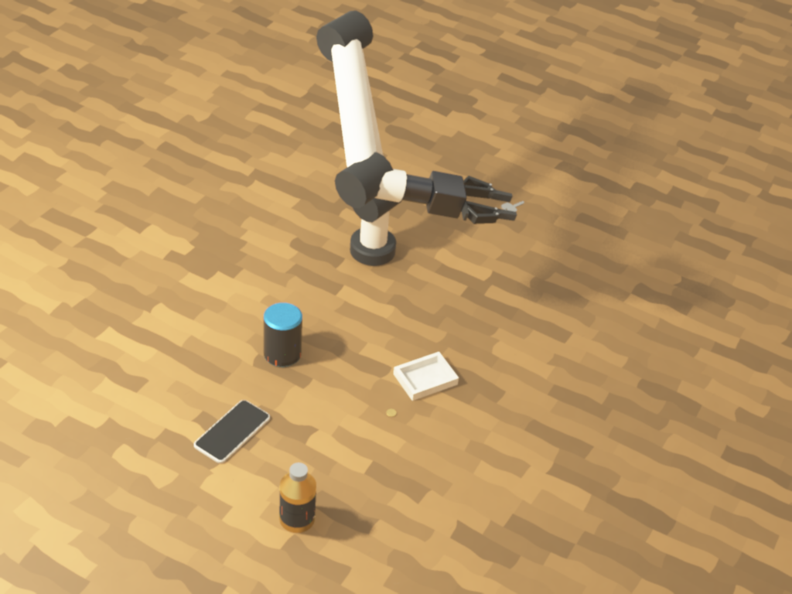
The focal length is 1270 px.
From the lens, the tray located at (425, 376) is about 2.5m away.
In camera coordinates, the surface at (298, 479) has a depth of 2.1m.
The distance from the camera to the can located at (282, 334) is 2.4m.
